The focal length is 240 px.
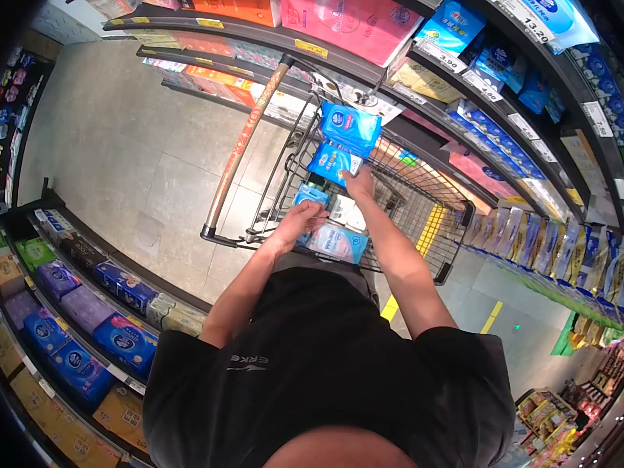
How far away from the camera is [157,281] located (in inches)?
55.98

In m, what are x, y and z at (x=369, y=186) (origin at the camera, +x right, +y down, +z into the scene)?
(0.137, -0.114, 0.552)

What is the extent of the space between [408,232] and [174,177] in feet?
4.543

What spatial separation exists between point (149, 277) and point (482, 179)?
2.044 meters

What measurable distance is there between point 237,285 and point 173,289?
134.5 cm

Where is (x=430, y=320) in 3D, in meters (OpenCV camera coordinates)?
(0.153, 0.115, 0.274)

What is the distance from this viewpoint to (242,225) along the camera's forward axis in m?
1.376

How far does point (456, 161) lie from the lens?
82.9 centimetres

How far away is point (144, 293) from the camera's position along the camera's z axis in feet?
3.820

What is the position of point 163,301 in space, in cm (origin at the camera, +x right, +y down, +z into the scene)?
(-91.7, 40.6, 122.1)

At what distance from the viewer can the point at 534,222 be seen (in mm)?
662

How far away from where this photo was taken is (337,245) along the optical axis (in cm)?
64.5

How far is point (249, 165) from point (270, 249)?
999 millimetres

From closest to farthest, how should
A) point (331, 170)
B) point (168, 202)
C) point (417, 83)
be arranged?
point (417, 83)
point (331, 170)
point (168, 202)

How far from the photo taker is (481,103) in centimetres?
35.5

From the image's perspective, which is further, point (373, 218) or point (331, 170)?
point (331, 170)

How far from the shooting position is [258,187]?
1364 millimetres

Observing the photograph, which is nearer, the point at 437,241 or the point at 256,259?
the point at 256,259

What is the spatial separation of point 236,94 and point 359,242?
90.8 centimetres

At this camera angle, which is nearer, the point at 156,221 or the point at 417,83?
the point at 417,83

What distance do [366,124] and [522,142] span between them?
39.8cm

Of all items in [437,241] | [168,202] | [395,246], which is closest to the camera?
[395,246]

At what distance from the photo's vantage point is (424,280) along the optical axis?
338 millimetres
